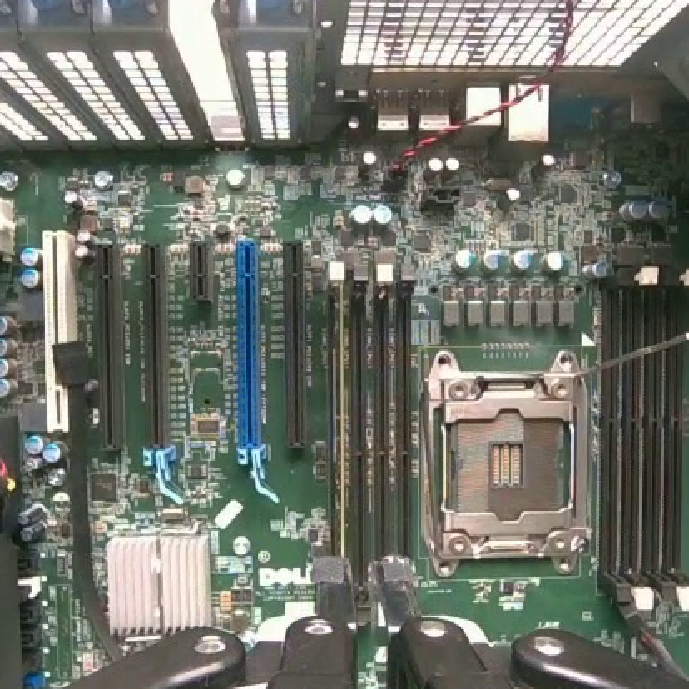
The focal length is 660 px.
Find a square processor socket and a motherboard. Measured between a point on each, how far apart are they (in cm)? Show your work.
Square processor socket: pixel (508, 441), depth ≈ 30.0 cm
Motherboard: pixel (348, 342), depth ≈ 29.7 cm
Gap across the image ≈ 8.6 cm
Depth gap = 30.0 − 29.7 = 0.3 cm
Distance = √(gap across the image² + depth gap²) = √(8.6² + 0.3²) = 8.6 cm
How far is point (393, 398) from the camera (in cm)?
29.9
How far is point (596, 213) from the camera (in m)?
0.30
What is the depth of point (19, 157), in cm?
29.1
